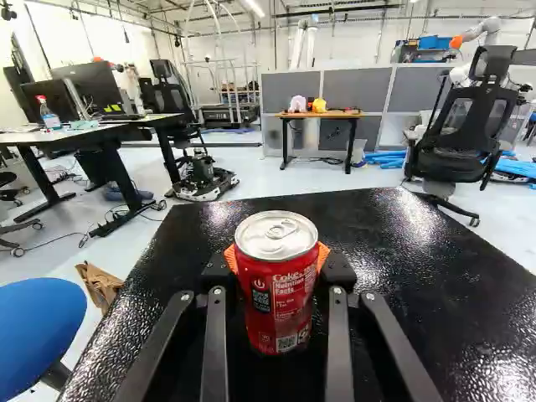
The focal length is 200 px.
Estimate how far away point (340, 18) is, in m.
5.452
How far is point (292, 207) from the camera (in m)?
0.360
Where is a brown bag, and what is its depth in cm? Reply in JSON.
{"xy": [103, 285], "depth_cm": 82.7}
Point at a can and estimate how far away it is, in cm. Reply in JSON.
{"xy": [276, 242], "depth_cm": 12.6}
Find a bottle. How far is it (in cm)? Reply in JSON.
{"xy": [51, 119], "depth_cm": 141.9}
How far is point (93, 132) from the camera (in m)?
1.276
